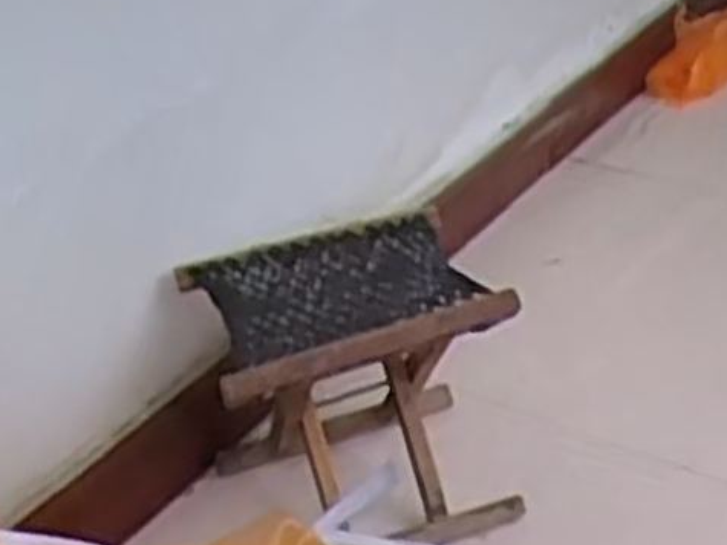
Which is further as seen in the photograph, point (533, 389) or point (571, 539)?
point (533, 389)

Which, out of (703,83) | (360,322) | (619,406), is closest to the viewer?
(360,322)

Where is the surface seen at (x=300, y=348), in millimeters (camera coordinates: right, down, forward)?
(-57, 69, 1102)

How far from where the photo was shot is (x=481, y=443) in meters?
1.38

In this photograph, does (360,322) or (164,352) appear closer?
(360,322)

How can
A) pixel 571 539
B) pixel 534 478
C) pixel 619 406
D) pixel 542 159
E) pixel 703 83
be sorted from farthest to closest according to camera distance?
pixel 703 83, pixel 542 159, pixel 619 406, pixel 534 478, pixel 571 539

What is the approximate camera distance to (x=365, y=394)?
1304 millimetres

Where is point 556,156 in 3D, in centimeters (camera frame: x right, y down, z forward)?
(32.6, -19.5, 202.1)

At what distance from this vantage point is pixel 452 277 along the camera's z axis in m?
1.18

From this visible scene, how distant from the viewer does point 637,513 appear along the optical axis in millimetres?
1245

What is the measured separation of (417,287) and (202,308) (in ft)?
0.80

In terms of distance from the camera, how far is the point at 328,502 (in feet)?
3.99

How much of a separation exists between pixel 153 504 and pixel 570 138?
0.99 metres

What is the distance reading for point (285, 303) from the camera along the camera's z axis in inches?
45.84

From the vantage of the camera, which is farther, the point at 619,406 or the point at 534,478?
the point at 619,406

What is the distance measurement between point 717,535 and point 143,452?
2.078 ft

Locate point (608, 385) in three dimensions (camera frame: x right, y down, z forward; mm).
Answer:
(348, 160, 1688)

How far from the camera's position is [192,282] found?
48.46 inches

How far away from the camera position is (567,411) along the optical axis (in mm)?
1524

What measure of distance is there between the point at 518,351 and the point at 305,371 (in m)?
0.55

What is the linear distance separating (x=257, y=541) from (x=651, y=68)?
1451 millimetres

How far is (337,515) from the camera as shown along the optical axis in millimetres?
1197

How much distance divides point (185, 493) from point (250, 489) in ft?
0.23
